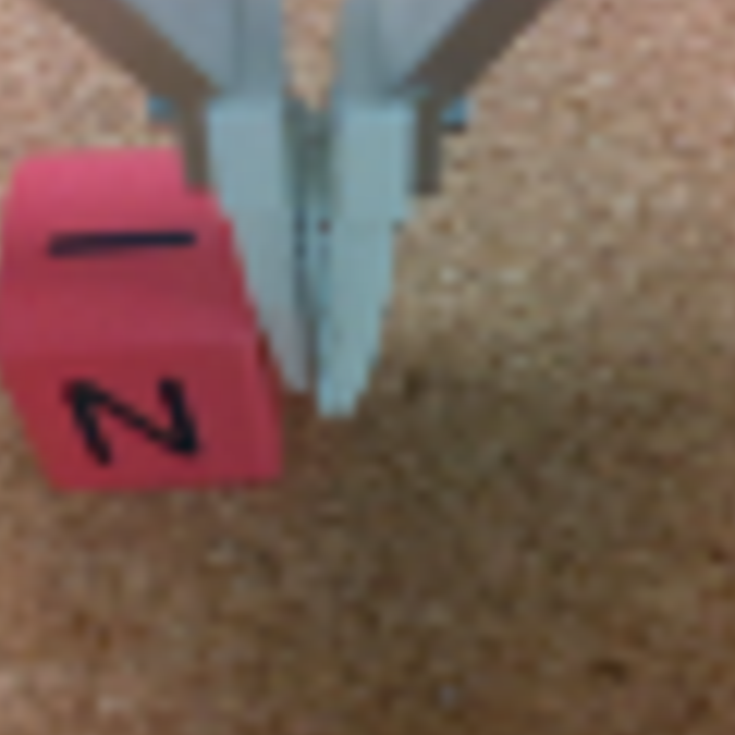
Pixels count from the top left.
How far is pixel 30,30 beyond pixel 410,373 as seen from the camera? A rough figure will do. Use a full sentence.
Depth-wise, pixel 30,30 exceeds pixel 410,373 by 47 millimeters.
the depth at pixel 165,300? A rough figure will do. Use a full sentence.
The estimated depth of pixel 165,300 from the camera is 235 millimeters.
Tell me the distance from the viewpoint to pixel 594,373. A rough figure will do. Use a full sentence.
The scene depth at pixel 594,373 is 200 millimeters.
